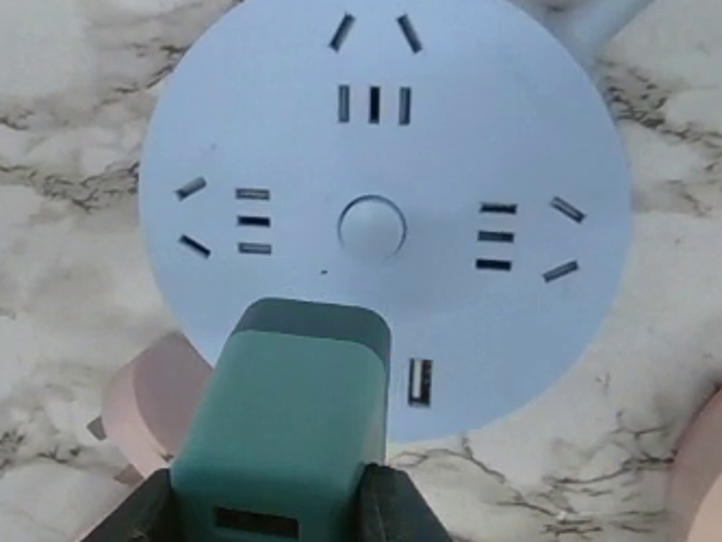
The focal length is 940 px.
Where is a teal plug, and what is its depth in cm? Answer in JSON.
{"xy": [287, 430], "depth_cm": 13.5}
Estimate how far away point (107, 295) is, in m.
0.261
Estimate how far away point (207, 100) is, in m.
0.200
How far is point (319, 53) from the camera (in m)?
0.190
